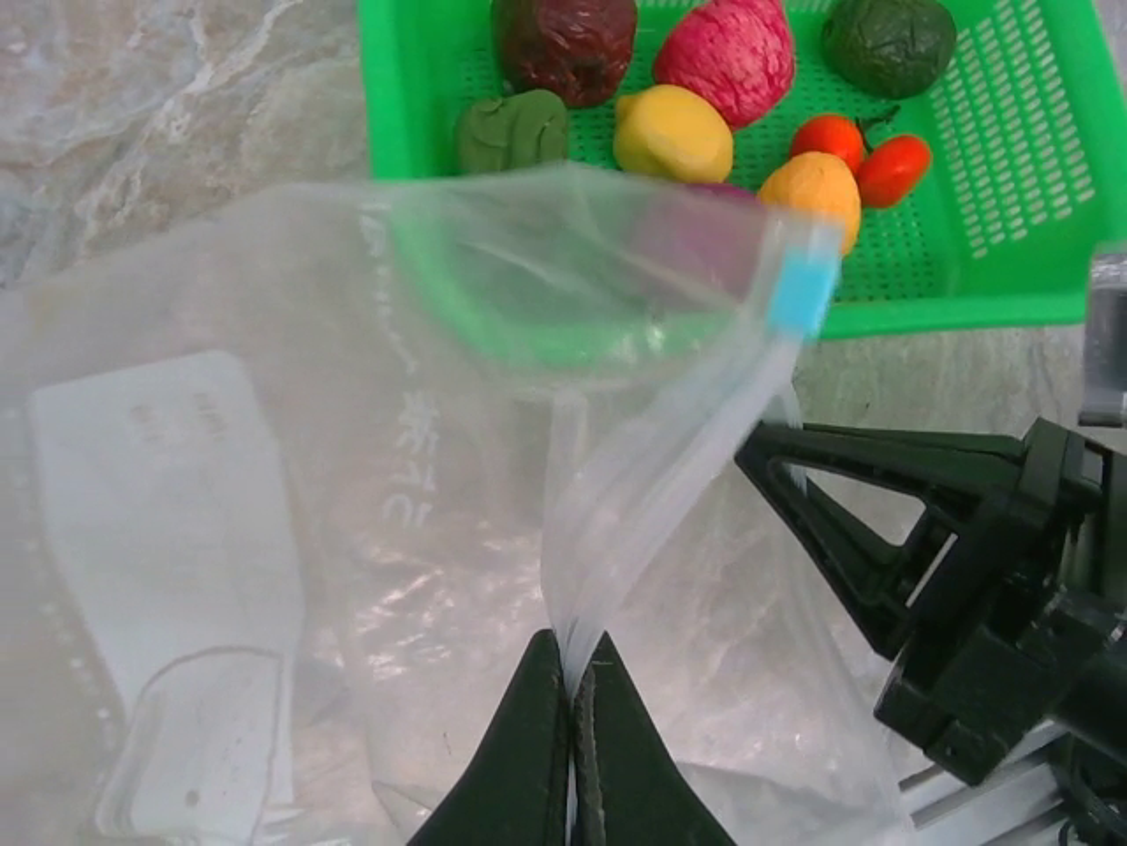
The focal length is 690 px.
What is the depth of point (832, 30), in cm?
41.1
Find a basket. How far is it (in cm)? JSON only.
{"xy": [992, 245], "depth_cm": 40.4}
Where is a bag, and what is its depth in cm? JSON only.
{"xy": [314, 427], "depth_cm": 33.8}
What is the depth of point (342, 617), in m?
0.317
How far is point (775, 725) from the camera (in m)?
0.349
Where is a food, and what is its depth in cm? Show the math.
Pixel: (569, 48)
Edges: (497, 53), (631, 53)
Size in the image = 631 - 497 = 134 px
True size ≈ 6.8 cm
Depth = focal length · true size / size in the image = 690 · 6.8 / 134 = 35.0 cm
